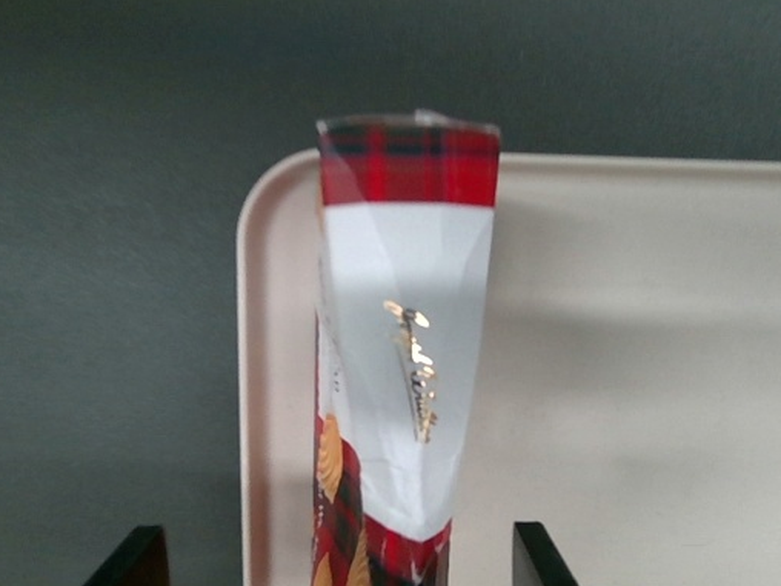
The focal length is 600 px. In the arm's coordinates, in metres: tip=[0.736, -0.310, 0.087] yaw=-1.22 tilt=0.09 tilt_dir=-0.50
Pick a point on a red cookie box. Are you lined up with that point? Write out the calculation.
Red cookie box: at (400, 425)
Going straight down, the gripper lands at: (335, 529)
Offset right in the image ≈ 0.014 m
Offset up in the image ≈ 0.039 m
Image right, in the arm's axes = (cos(yaw), sin(yaw)) = (cos(-1.22), sin(-1.22)) = (0.344, -0.939)
Image up, in the arm's axes = (-sin(yaw), cos(yaw)) = (0.939, 0.344)
Move = offset right * image right + offset up * image up = 0.014 * (0.344, -0.939) + 0.039 * (0.939, 0.344) = (0.041, 0.000) m
New position = tip + move = (0.736, -0.310) + (0.041, 0.000) = (0.777, -0.310) m
Distance to move = sqrt(0.041^2 + 0.000^2) = 0.041 m
Lined up (within 0.02 m)? 0.041 >= 0.02, so no
